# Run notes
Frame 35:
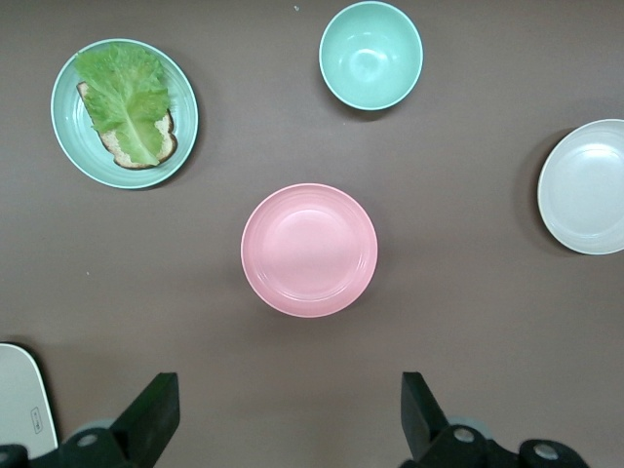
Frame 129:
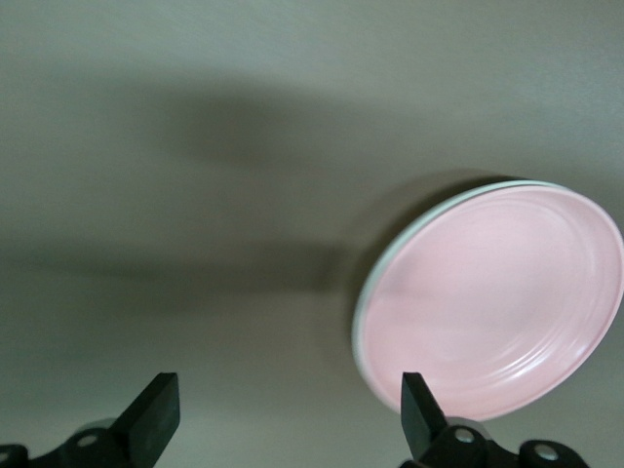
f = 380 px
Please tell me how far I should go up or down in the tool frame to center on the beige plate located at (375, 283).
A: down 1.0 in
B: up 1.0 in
B: up 1.0 in
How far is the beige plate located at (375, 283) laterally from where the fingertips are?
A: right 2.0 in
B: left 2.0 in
A: right 2.0 in
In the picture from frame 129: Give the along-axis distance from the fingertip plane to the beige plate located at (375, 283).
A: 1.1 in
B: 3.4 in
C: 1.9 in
B: 3.4 in
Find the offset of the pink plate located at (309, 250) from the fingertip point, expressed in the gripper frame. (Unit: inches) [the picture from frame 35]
Right 0.1 in, up 0.4 in and forward 16.0 in.
